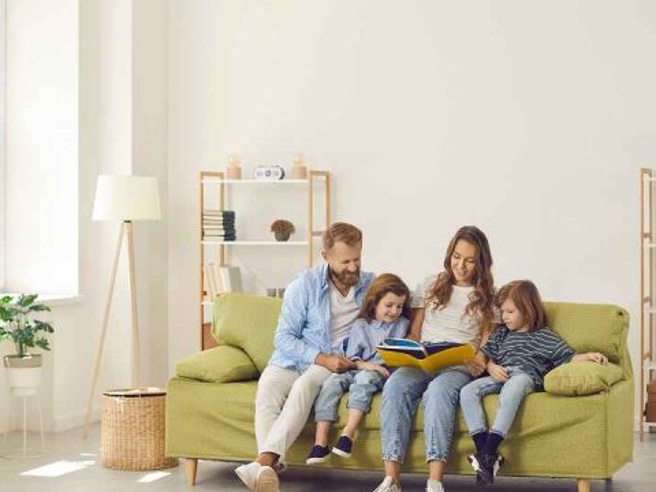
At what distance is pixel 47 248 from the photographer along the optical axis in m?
7.45

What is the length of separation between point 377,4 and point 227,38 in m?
0.92

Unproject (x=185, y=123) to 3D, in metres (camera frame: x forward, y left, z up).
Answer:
(7.95, 0.82, 0.70)

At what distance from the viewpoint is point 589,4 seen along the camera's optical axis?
715 centimetres

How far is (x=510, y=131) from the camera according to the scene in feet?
23.9

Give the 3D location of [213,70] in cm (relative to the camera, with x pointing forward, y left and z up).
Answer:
(790, 65, 100)

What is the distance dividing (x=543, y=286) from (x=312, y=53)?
1.81 m

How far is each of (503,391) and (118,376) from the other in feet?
10.0

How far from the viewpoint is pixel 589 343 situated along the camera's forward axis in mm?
5516

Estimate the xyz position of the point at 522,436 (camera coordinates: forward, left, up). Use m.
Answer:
(5.15, -0.73, -0.71)

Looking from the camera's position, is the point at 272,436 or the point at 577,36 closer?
the point at 272,436

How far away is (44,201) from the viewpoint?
745cm

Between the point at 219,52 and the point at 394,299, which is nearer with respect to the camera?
the point at 394,299

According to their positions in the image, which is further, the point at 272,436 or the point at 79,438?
the point at 79,438

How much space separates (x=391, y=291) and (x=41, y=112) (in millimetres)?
2773

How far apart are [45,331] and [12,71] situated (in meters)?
1.51

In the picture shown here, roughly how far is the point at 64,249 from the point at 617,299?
2922 millimetres

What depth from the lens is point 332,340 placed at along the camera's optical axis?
563 centimetres

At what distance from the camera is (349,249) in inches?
220

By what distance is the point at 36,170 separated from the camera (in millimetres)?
7458

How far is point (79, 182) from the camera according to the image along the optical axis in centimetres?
740
